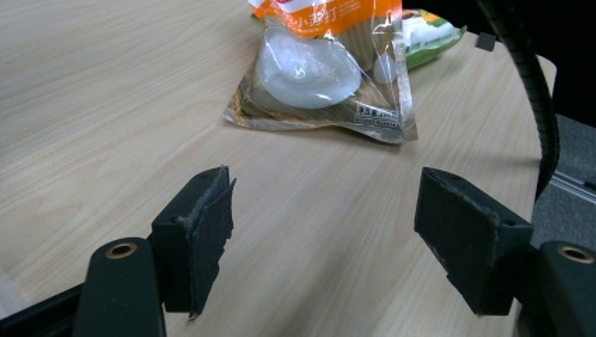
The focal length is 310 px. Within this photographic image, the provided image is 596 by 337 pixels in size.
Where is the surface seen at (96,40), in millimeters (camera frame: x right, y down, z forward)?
(-200, -128, 301)

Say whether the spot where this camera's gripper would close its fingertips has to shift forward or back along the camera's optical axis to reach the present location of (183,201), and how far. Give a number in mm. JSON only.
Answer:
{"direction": "back", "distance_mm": 35}

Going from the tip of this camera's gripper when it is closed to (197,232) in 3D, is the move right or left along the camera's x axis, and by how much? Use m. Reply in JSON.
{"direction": "left", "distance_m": 0.034}

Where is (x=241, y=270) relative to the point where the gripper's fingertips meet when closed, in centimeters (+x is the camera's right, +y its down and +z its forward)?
(-4.1, 4.9, 5.2)

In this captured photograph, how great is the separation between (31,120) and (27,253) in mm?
115

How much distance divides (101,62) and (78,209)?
0.164 metres

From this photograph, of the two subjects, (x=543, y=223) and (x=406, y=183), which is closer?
(x=406, y=183)

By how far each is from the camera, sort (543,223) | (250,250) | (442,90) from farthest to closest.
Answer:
(543,223)
(442,90)
(250,250)

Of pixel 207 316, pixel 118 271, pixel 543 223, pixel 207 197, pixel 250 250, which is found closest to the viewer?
pixel 118 271

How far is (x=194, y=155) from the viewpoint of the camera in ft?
0.705

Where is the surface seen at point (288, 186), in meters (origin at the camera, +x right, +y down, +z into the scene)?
(-0.005, 0.012, 0.205)

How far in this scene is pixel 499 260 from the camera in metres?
0.070

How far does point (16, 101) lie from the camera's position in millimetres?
234

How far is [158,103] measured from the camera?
0.813 ft

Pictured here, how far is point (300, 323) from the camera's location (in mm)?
150

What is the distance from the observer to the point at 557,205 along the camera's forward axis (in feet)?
3.360

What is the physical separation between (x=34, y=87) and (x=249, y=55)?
184 millimetres

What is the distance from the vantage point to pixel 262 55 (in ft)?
0.793

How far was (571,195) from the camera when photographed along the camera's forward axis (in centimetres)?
105.9

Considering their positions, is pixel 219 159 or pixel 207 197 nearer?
pixel 207 197

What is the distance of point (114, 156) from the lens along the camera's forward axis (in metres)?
0.208

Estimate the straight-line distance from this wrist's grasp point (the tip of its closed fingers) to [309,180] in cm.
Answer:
9.7

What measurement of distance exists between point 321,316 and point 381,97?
0.167 meters

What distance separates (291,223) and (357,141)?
0.093 meters

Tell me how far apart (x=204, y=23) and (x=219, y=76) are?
10.9 cm

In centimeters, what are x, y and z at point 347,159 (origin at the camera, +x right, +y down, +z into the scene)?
(3.8, -0.6, 22.6)

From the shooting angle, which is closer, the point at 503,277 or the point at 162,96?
the point at 503,277
